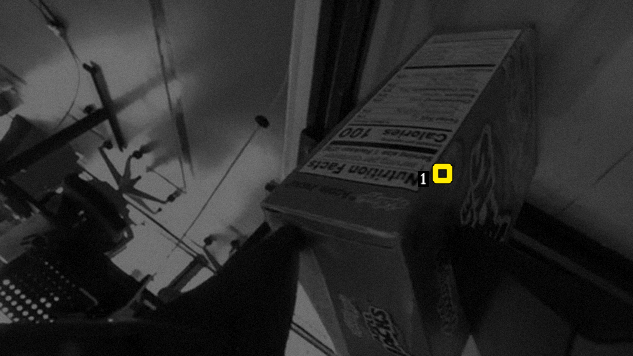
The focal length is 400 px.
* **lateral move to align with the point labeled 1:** 1.3 cm right
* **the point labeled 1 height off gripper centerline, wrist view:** 2.4 cm up
